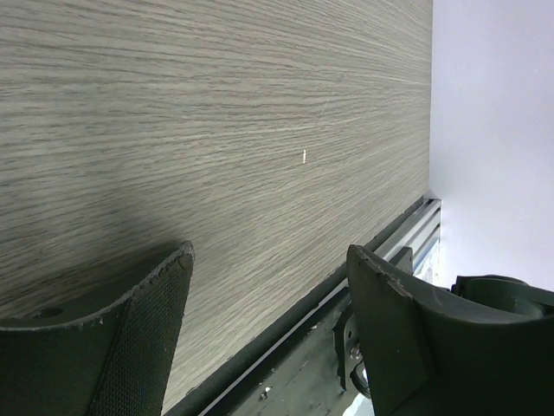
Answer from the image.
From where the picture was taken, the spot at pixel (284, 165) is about 8.1 inches away.
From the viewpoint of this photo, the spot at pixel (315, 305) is 10.4 inches away.
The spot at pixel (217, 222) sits 6.5 inches from the camera.
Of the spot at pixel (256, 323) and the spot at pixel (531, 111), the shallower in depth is the spot at pixel (256, 323).
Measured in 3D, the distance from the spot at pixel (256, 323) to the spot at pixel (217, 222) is 2.7 inches.
